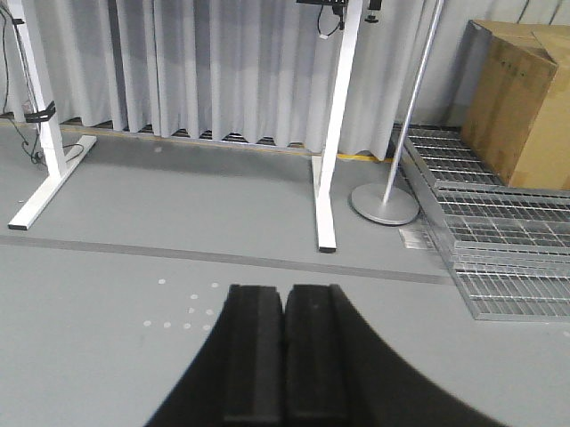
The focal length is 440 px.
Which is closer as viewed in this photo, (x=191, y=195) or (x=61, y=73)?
(x=191, y=195)

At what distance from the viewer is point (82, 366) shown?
1.091m

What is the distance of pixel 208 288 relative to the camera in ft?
4.416

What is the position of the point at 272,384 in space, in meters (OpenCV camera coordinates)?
(-0.002, 0.038, 0.091)

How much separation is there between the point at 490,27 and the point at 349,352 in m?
2.065

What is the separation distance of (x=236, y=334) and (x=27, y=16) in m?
1.629

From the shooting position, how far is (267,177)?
191.9 centimetres

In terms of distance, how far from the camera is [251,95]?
1.979m

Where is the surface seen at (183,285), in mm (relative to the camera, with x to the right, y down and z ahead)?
(-310, 262, 1346)

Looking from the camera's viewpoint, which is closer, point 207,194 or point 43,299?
point 43,299

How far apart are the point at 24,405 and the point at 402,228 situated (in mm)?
1302

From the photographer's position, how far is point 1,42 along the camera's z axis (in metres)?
1.798

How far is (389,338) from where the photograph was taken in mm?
1234

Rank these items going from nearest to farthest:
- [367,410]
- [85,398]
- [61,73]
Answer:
1. [367,410]
2. [85,398]
3. [61,73]

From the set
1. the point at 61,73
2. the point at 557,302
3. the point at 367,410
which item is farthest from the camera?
the point at 61,73

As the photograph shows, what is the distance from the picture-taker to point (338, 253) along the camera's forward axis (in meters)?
1.538

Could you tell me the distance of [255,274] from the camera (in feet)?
4.645

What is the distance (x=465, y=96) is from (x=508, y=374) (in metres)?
1.419

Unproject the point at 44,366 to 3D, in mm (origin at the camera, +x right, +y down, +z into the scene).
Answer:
(-585, 406, 1080)

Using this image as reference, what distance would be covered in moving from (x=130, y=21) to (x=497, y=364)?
1798 mm

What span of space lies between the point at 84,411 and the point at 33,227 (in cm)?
75.2

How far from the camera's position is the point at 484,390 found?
1.144 metres

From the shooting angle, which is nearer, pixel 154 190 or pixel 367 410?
pixel 367 410
